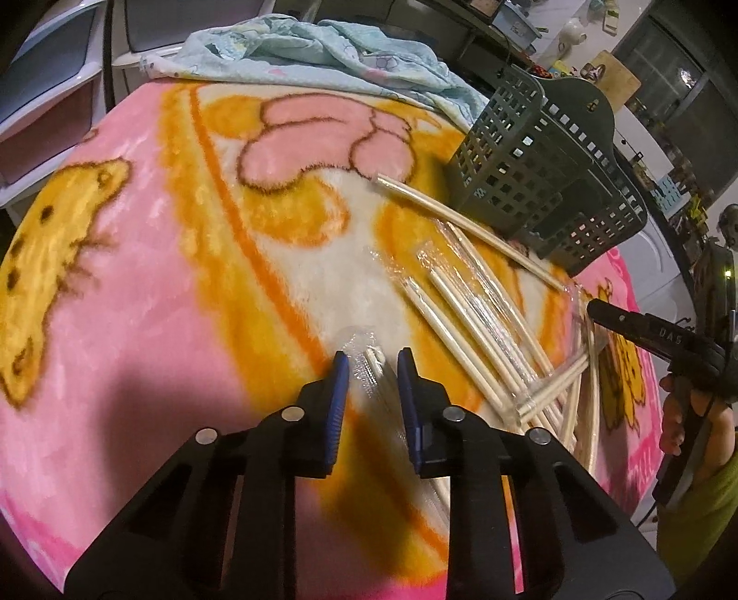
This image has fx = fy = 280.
Measured from the camera, the pink cartoon blanket @ [138, 300] is 9.6cm away.
Measured from the camera, the surface at [514, 157] is 15.8cm away.
Measured from the camera, the dark green lattice utensil caddy @ [530, 176] is 16.7cm away.
Measured from the camera, the surface at [336, 477] is 9.7cm away.
Measured from the camera, the surface at [425, 166] is 22.4cm away.
Measured from the camera, the surface at [187, 186] is 13.0cm away.
Comparing the surface at [209, 264] with the surface at [449, 250], the object at greater depth is the surface at [449, 250].
From the pink cartoon blanket @ [138, 300] to the dark green lattice utensil caddy @ [530, 176] it is 24.6cm.
